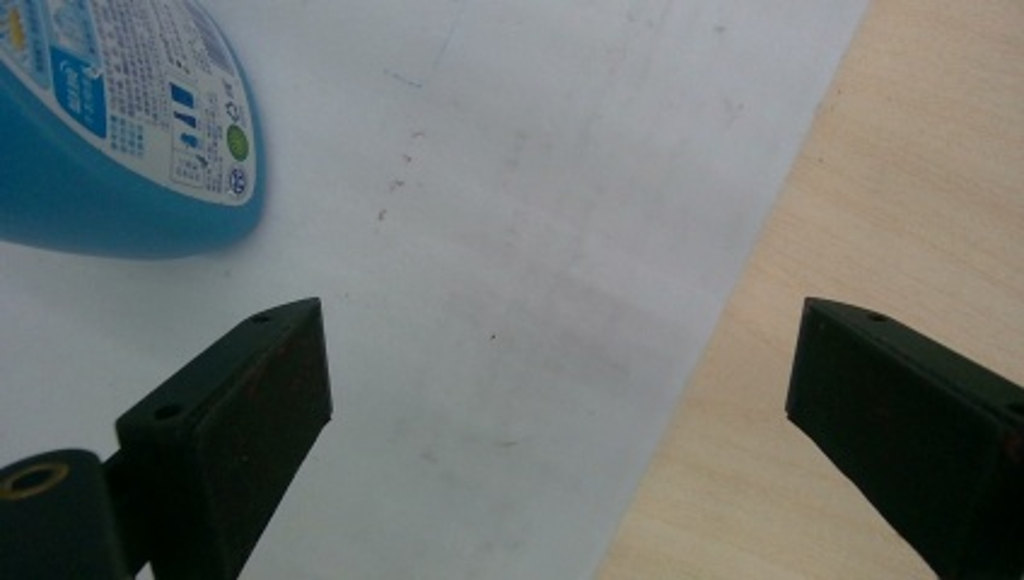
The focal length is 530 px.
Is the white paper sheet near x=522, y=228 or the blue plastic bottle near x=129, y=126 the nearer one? blue plastic bottle
